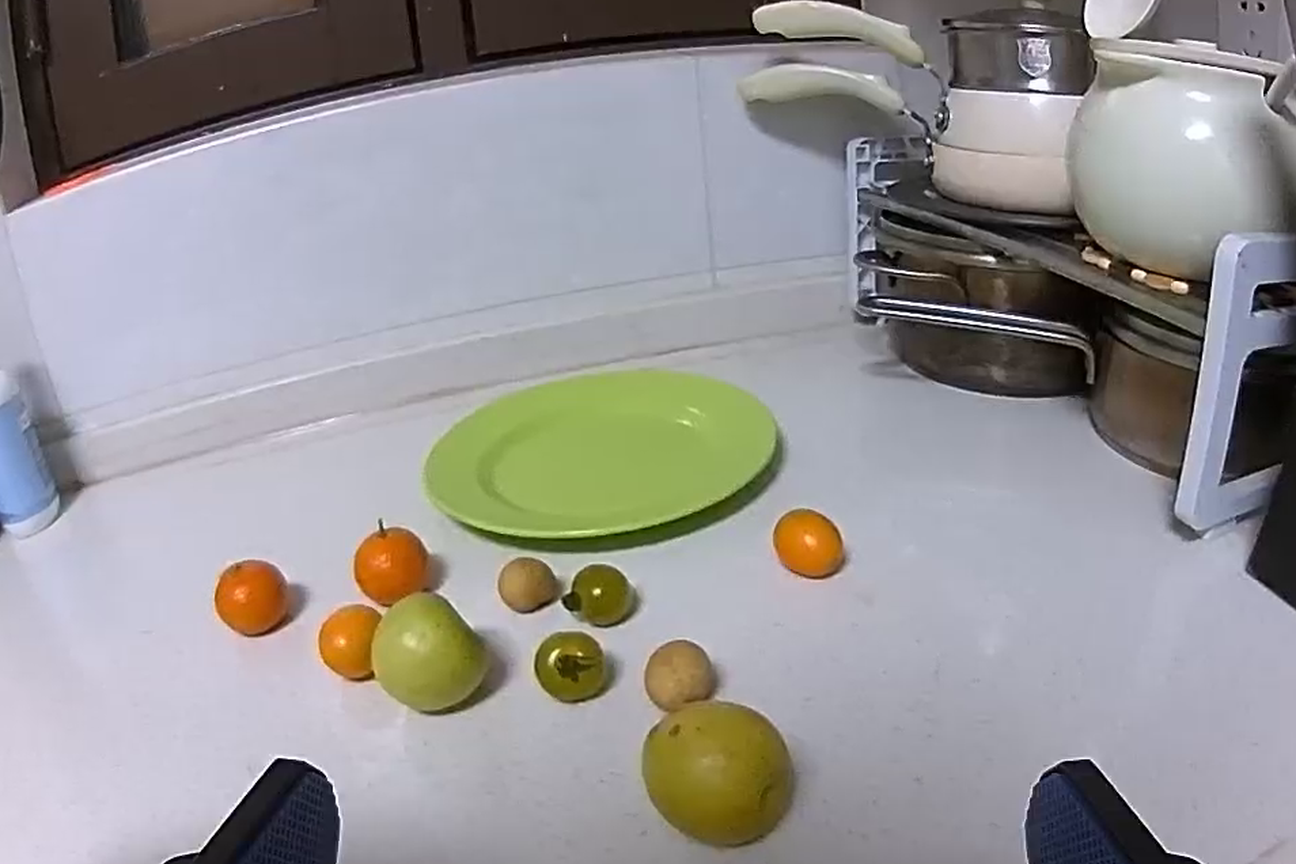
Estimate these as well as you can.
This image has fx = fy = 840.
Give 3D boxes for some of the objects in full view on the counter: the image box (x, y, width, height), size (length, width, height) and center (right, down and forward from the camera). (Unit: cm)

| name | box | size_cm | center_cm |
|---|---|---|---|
| yellow-green round fruit | [643, 701, 150, 147] | [4.5, 3.3, 4.6] | [2.3, 11.9, 25.8] |
| small green tomato | [534, 632, 75, 72] | [2.8, 1.6, 2.5] | [-3.1, 10.1, 33.4] |

